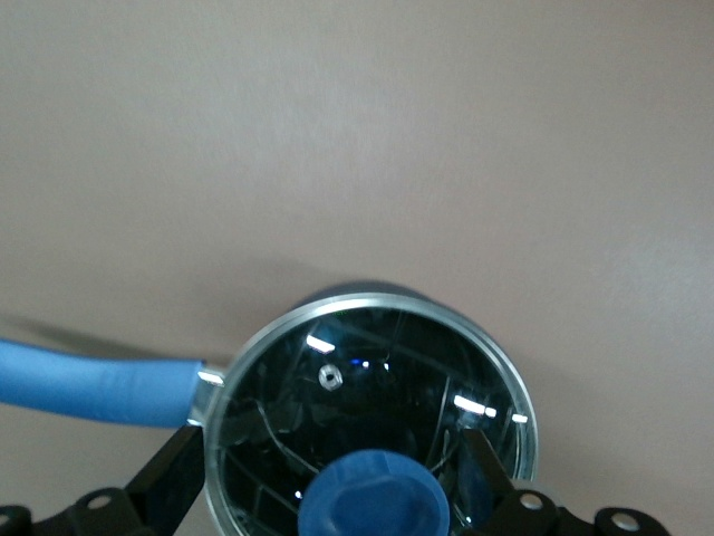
Pixel (321, 447) sits 20.3 centimeters from the camera.
Seen from the camera, pixel (632, 235) lies at a depth of 29.0 centimeters.
Pixel (697, 302) is at a depth of 29.8 centimeters.
Going straight from pixel (190, 74) to pixel (697, 302) covers 37.2 centimeters.
The camera sees pixel (190, 74) at a depth of 26.9 centimeters.
The distance from the camera to pixel (664, 87) is 27.7 centimeters.
The estimated depth of pixel (589, 31) from the camera is 27.1 centimeters.
